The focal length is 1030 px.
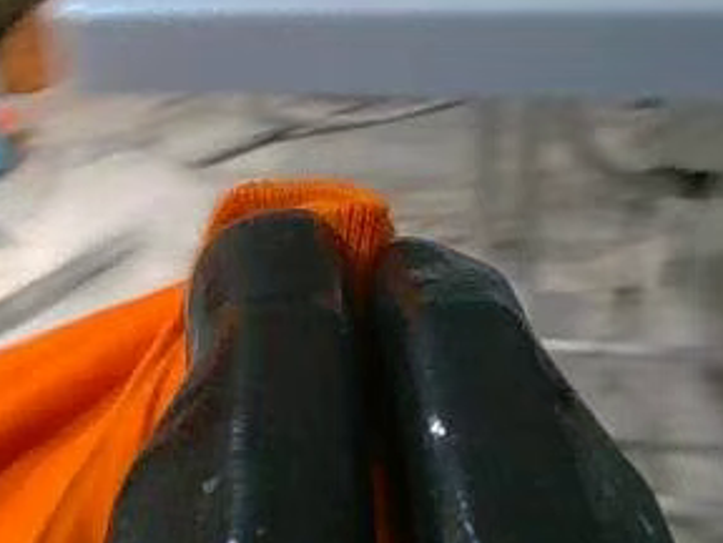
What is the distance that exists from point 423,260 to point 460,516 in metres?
0.028

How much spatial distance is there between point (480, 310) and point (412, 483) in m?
0.015

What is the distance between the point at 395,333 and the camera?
75 millimetres

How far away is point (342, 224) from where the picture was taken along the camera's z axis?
9.1 centimetres

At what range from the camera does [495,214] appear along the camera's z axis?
2.959 ft

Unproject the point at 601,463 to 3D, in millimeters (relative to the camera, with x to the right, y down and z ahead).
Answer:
(14, 12, 64)

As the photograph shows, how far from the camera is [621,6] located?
0.424 meters

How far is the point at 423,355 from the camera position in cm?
7.1

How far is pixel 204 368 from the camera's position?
0.234ft

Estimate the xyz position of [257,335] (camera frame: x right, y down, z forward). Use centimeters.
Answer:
(-0.7, 0.4, 7.0)

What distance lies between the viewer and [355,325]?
7.8 centimetres

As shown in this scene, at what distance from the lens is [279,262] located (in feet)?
0.256

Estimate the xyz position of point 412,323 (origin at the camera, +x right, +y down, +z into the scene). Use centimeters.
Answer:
(0.4, 0.4, 7.4)

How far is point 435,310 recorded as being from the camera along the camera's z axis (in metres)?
0.075
